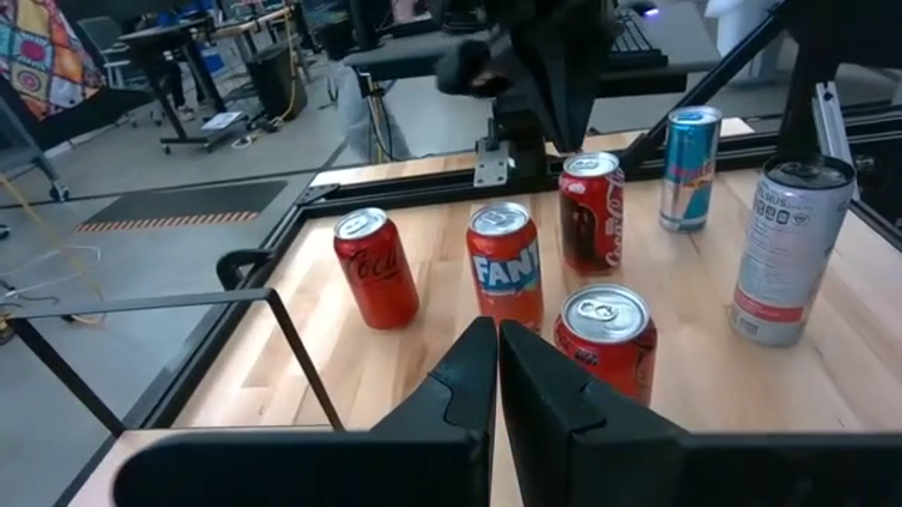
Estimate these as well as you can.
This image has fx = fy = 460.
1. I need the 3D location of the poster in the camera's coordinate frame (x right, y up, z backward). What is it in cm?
(-386.4, 174.6, -435.7)
